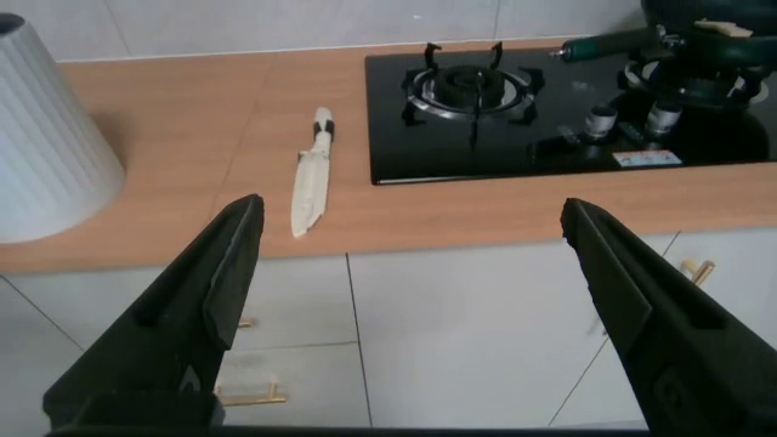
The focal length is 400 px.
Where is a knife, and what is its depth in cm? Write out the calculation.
Pixel: (313, 176)
Endpoints: (296, 170), (329, 174)
Size in the image = √((329 − 296)² + (174 − 170)²) = 33 px
Physical size ≈ 4.4 cm
Depth = focal length × physical size / size in the image = 400 × 4.4 / 33 = 53.3 cm
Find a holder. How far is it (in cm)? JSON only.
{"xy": [44, 134], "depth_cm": 40.0}
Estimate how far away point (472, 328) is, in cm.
60.8
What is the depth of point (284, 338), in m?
0.591
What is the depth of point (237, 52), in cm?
83.3
